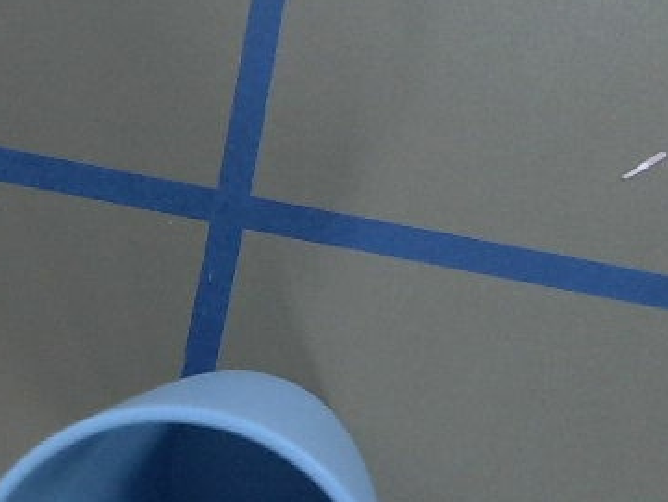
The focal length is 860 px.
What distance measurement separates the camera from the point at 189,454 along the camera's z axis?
0.251 meters

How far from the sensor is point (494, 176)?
25.6cm

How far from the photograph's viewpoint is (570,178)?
0.258m

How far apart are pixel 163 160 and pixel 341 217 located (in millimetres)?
55

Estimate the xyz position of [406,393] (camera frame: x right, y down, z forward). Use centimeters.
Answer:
(2.1, 4.2, 25.5)

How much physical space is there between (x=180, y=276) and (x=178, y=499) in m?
0.064

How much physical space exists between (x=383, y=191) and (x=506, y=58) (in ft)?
0.178

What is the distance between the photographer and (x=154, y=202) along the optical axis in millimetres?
251

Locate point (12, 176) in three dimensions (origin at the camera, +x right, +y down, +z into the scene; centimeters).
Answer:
(-9.4, -2.2, 24.8)

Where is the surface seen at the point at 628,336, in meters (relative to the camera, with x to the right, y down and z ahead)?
(0.087, 0.025, 0.259)

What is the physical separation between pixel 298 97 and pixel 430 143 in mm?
41

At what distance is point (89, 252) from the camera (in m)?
0.250

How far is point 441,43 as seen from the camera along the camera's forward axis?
0.255m

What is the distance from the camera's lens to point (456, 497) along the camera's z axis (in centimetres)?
25.6

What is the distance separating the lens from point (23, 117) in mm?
248

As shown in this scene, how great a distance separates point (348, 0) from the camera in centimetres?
25.4

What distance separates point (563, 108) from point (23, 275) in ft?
0.547

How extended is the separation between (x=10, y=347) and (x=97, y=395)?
2.9 centimetres
